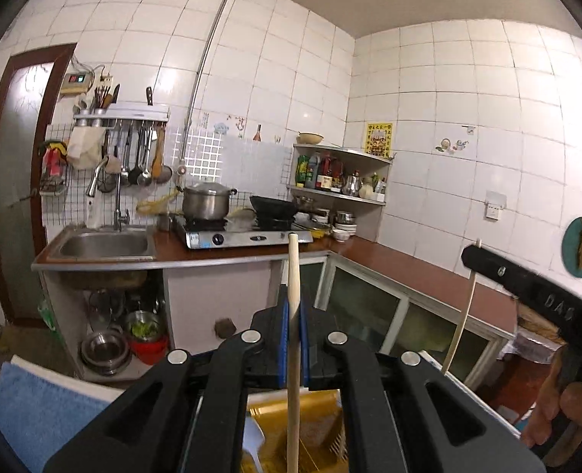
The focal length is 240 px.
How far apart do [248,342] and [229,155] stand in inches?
59.28

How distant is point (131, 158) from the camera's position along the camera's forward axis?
1.019 metres

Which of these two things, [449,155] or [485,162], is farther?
[449,155]

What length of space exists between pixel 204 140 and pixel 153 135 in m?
0.331

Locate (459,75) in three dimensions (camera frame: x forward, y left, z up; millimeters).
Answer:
(1023, -1166, 1112)

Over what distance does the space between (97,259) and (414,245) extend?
1785 mm

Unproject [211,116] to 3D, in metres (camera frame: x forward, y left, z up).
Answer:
(1.265, 0.495, 0.742)

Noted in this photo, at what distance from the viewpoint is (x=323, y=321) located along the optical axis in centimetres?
9.1

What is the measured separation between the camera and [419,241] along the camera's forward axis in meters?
1.446

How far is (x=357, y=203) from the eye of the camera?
1836 millimetres

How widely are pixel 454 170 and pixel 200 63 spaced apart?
5.724 ft

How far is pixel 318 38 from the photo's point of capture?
148.6 centimetres

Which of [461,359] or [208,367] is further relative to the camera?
[461,359]

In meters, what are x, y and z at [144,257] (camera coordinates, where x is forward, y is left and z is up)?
(0.801, 0.578, -0.084)

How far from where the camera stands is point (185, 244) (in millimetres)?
947

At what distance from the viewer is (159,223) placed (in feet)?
4.012

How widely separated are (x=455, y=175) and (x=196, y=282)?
1.597 m

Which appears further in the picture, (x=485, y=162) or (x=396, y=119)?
(x=396, y=119)

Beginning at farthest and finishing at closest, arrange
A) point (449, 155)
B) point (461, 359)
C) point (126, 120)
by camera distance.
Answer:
point (449, 155) > point (126, 120) > point (461, 359)

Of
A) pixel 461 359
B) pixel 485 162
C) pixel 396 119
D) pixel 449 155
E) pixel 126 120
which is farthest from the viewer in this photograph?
pixel 396 119

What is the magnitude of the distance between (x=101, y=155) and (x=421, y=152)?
1991 millimetres

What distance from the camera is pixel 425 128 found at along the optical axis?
133.7 centimetres

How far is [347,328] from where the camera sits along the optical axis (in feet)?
4.189
